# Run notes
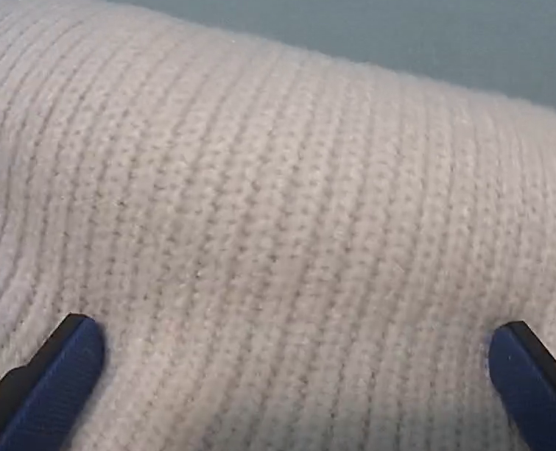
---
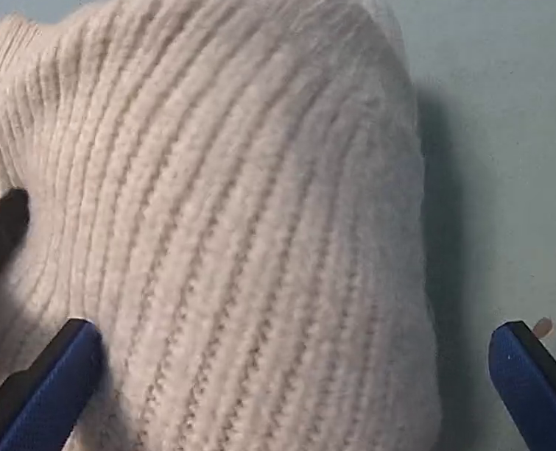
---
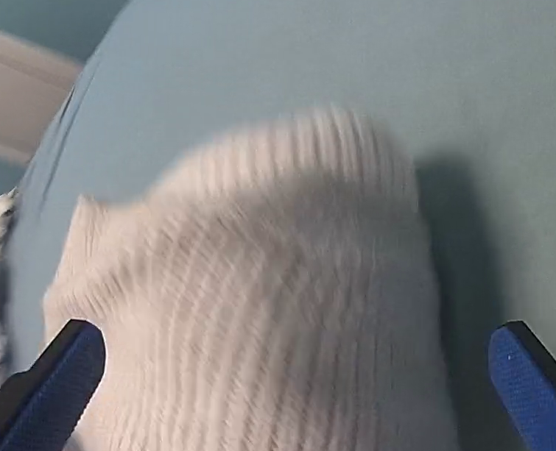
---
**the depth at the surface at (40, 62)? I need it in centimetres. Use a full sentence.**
The estimated depth of the surface at (40, 62) from the camera is 191.7 centimeters.

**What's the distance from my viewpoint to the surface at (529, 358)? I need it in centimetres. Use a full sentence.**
The photo places the surface at (529, 358) at a depth of 8.9 centimeters.

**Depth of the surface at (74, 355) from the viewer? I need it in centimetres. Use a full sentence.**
The depth of the surface at (74, 355) is 9.7 centimeters.

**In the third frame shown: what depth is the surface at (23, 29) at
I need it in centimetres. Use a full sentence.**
Relative to the camera, the surface at (23, 29) sits at a depth of 172.5 centimeters.

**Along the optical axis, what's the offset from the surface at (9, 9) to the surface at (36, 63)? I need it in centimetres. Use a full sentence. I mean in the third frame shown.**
The camera's distance to the surface at (36, 63) is greater than its distance to the surface at (9, 9) by 29.9 centimeters.

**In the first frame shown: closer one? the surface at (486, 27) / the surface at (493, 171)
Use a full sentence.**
Measured from the camera, the closer of the surface at (486, 27) and the surface at (493, 171) is the surface at (493, 171).

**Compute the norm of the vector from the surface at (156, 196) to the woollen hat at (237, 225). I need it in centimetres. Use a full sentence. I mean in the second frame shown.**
The surface at (156, 196) and the woollen hat at (237, 225) are 2.1 centimeters apart.

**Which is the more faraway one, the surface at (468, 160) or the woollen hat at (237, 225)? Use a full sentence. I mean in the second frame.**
Of the two, the surface at (468, 160) and the woollen hat at (237, 225), the farther is the surface at (468, 160).

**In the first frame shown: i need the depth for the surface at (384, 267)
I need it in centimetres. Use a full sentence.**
The camera's distance to the surface at (384, 267) comes out to 10.2 centimeters.

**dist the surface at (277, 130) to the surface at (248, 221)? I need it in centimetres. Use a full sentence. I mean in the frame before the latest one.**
Measured in 3D, the distance from the surface at (277, 130) to the surface at (248, 221) is 2.4 centimeters.

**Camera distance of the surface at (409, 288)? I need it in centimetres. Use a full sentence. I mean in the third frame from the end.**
The surface at (409, 288) appears at a camera distance of 10.3 centimeters.

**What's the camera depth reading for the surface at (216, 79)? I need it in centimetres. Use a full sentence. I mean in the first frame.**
The surface at (216, 79) has a depth from the camera of 11.0 centimeters.

